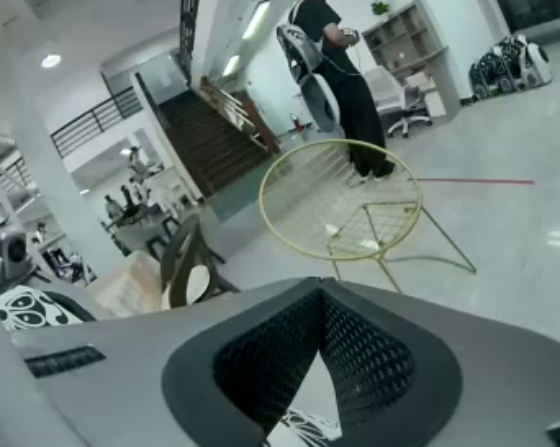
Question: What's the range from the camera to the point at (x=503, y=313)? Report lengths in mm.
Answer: Roughly 627 mm.

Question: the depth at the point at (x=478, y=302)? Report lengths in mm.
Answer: Roughly 718 mm.

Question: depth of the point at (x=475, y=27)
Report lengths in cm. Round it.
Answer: Roughly 175 cm.

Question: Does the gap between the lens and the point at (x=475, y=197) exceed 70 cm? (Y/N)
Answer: Y.

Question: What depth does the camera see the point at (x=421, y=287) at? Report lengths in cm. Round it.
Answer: Roughly 94 cm.

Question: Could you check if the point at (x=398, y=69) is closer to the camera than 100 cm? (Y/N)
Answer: N.

